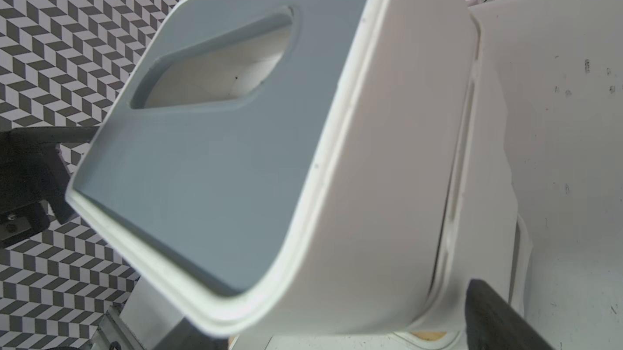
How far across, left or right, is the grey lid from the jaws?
Left 1.8 in
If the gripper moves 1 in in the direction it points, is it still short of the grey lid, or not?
No
